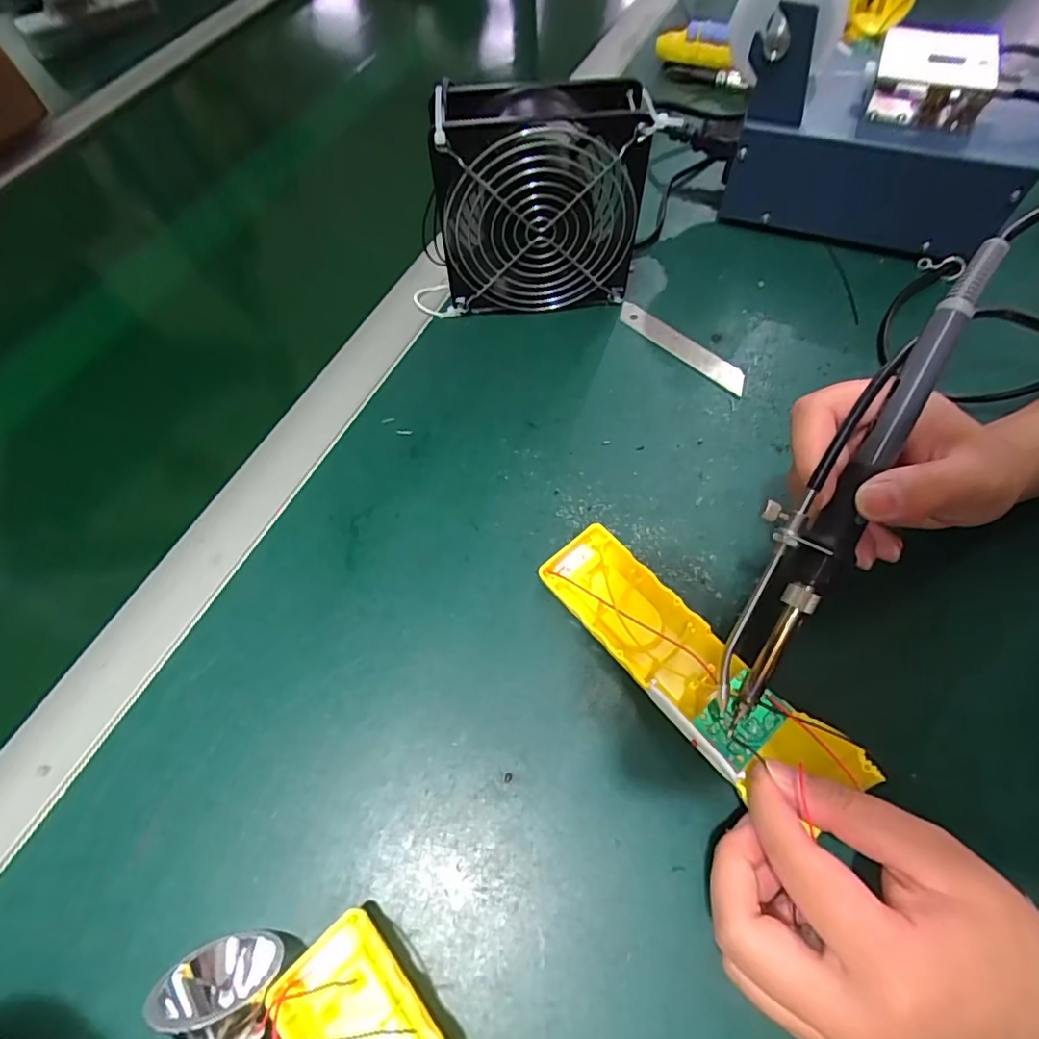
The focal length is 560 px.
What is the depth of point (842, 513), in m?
0.217
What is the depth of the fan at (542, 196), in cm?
34.8
